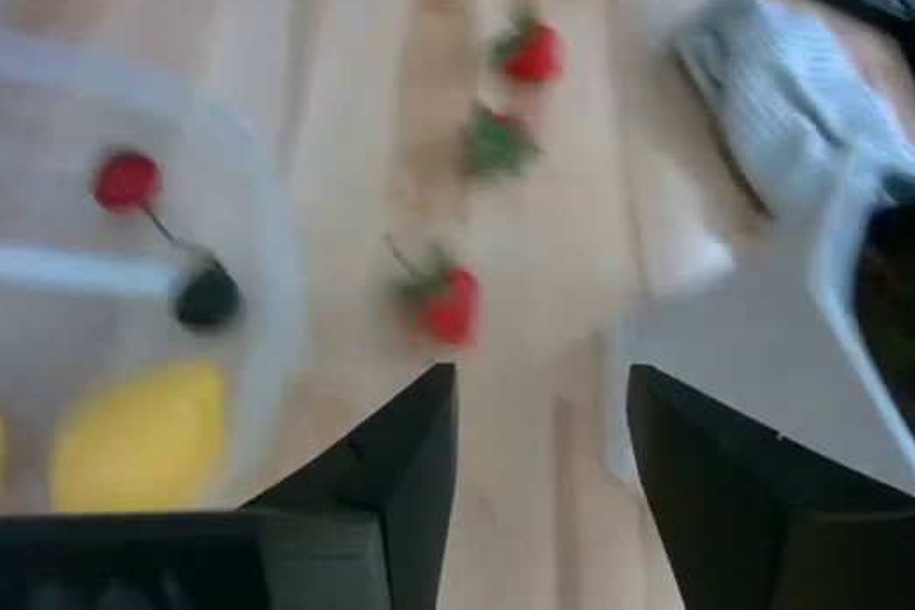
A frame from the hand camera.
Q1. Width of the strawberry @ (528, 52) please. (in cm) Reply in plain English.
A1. For the strawberry @ (528, 52), the width is 3.6 cm.

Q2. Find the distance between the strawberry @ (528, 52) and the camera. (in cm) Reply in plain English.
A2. From the lens, the strawberry @ (528, 52) is about 32.4 cm away.

